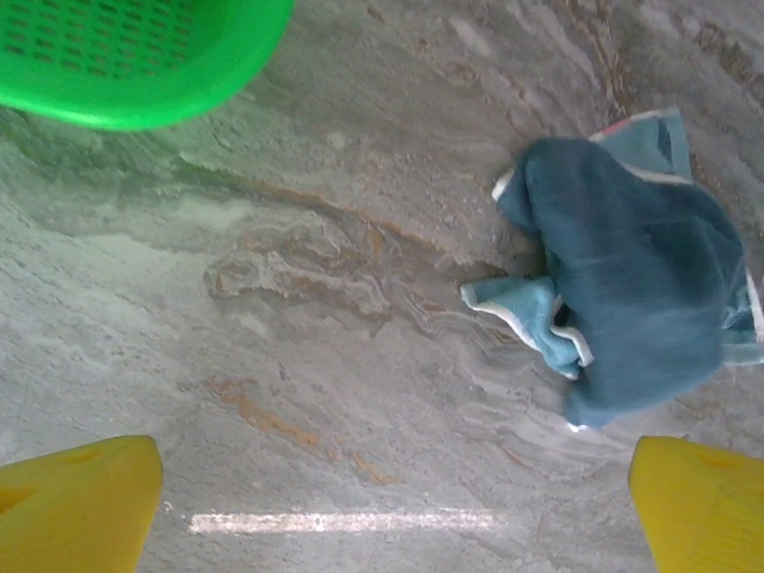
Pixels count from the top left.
Input: If I poke the green basket near (110,65) on its right side, will it slide toward the centre of the photo?
Output: No
Input: Would turning the camera left reduce the error in centring the blue towel near (642,303)?
Output: No
